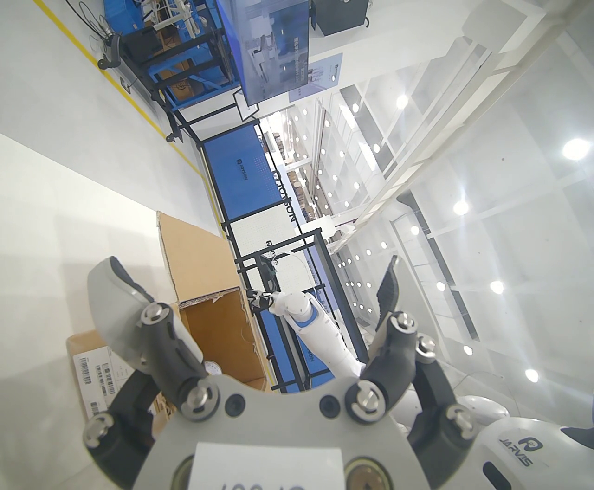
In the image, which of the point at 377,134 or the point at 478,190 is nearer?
the point at 478,190

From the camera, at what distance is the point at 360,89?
13.580 ft

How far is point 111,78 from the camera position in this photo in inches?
69.49

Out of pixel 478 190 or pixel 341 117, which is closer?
pixel 478 190

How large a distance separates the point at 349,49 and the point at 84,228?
4.168 meters

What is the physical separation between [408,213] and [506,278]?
2.371 m

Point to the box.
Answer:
[209, 297]

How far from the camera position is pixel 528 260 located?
3798 millimetres

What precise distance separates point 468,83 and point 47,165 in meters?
5.900

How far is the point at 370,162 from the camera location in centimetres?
508.9

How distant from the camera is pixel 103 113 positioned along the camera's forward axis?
1.548m

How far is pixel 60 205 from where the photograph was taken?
12.55 inches

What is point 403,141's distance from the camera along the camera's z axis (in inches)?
178.20

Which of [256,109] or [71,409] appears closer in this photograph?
[71,409]

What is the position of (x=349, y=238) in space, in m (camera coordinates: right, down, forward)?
(1.834, -0.304, 6.189)

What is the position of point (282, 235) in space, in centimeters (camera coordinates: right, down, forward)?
(-2.2, -20.4, 344.4)

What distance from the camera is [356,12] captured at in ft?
8.799

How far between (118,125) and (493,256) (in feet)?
19.974
